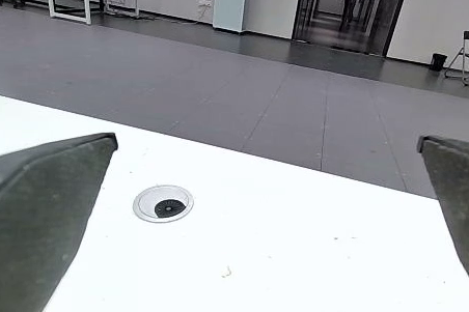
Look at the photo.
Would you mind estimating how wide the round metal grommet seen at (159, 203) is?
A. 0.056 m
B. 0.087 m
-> A. 0.056 m
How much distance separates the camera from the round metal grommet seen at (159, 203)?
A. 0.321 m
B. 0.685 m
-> A. 0.321 m
